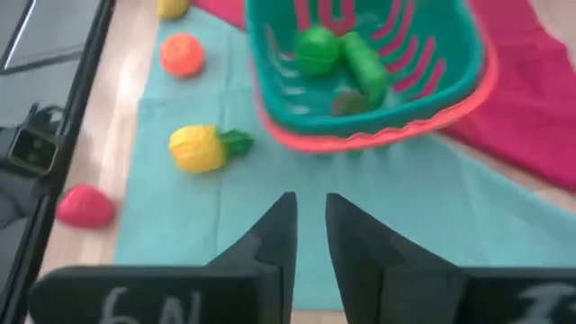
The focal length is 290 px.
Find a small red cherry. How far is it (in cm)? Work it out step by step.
Pixel: (85, 210)
Opposite edges: (85, 184), (85, 228)
Size in pixels = 228 - 184 = 44 px
True size ~ 4.4 cm
Distance = focal length * true size / size in pixels = 290 * 4.4 / 44 = 29.0 cm
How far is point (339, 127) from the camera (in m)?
0.199
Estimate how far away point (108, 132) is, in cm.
36.4
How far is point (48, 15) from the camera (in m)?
2.155
